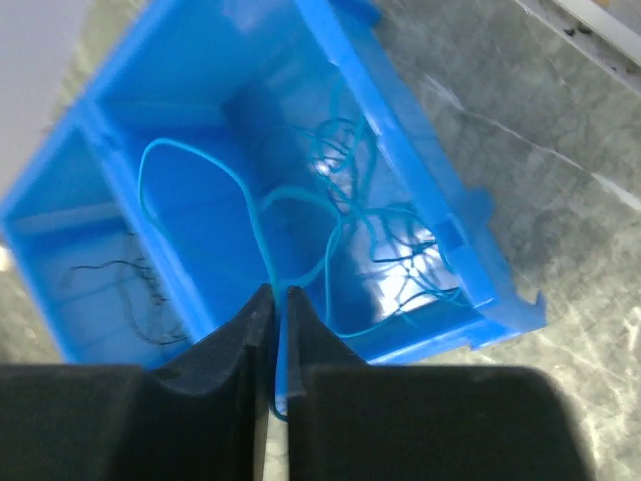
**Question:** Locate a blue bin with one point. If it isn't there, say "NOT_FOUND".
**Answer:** (428, 190)

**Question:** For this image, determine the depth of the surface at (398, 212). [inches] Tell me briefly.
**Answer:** Somewhere near 11.5 in.

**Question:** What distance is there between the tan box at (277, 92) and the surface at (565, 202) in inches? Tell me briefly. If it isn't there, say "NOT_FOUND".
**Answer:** NOT_FOUND

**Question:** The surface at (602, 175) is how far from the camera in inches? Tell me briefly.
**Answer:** Roughly 9.5 in.

